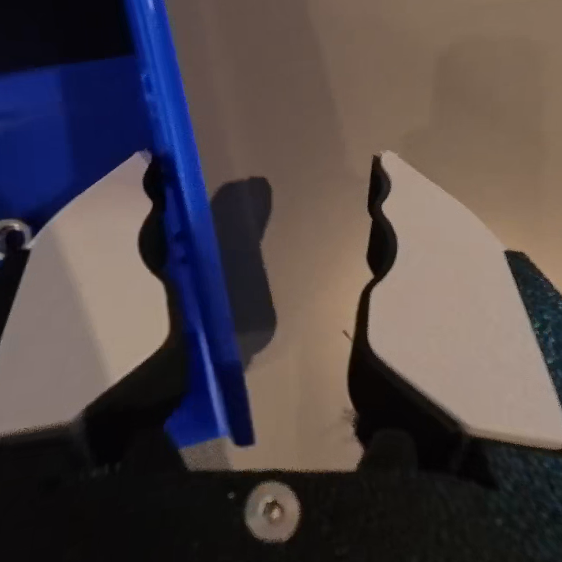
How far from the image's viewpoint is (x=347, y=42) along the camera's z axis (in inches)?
8.00

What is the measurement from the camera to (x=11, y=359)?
7.2cm

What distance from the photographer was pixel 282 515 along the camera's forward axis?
2.27 inches

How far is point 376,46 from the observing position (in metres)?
0.205

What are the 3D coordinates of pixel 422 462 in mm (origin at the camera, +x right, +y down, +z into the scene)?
(21, 25, 76)

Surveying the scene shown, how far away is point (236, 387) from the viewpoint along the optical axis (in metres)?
0.115

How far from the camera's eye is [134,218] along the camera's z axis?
97mm

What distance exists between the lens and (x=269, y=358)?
20.4 centimetres

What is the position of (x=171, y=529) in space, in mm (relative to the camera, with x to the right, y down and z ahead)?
(-12, 25, 54)

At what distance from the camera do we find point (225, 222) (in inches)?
7.84

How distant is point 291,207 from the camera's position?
203 millimetres
